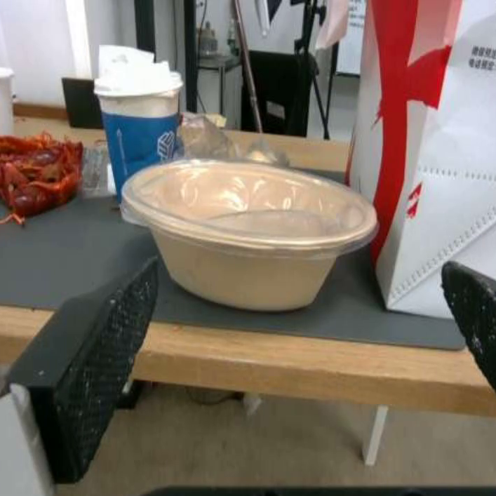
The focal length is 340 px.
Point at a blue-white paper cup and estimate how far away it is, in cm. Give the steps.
Position in the image: (141, 120)
Edge pixels: (107, 141), (177, 126)
Apparent size = √((177 − 107)² + (141 − 126)²) = 72 px
True size ≈ 7.5 cm
Distance from the camera = focal length × true size ÷ apparent size = 340 × 7.5 ÷ 72 = 35.4 cm
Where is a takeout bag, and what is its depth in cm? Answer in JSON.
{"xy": [478, 155], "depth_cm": 25.4}
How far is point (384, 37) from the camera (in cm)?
31.8
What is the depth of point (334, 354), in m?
0.257
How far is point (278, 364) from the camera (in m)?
0.246
